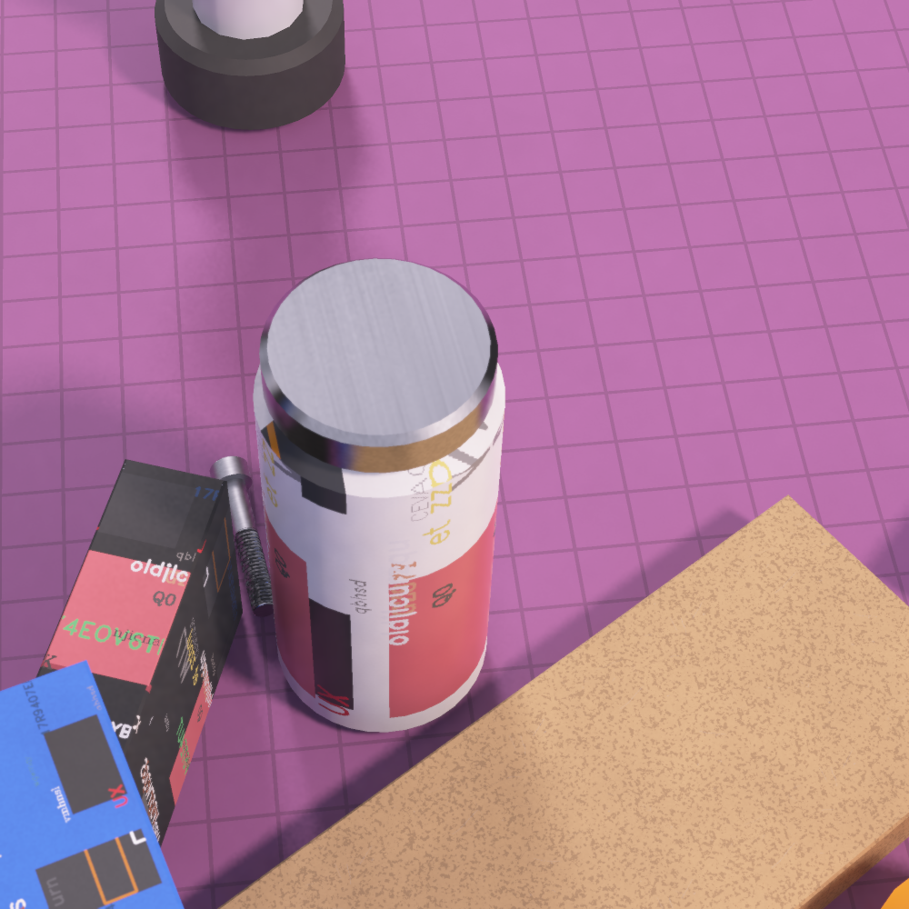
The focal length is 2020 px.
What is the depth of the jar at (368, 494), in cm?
52.7
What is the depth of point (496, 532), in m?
0.643
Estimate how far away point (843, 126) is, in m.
0.748
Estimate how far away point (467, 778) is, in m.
0.566
